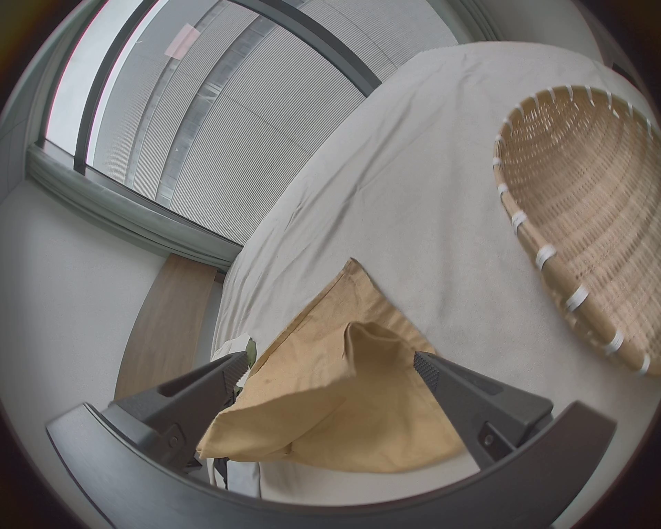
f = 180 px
### Can you tell how far the spot at pixel (202, 140) is from the camera in cm?
approx. 77.8 centimeters

### Who's closer to the camera, the spot at pixel (320, 161) or the spot at pixel (376, 314)?
the spot at pixel (376, 314)

### Give me the range from the camera to the spot at pixel (274, 145). Use cm.
approx. 89.8 centimeters

### Can you tell how far the spot at pixel (418, 328) is from the camera in cm?
approx. 17.5 centimeters

### Judging from the image, how far is the spot at pixel (202, 140) from the spot at pixel (274, 145) in cm?
approx. 44.3 centimeters

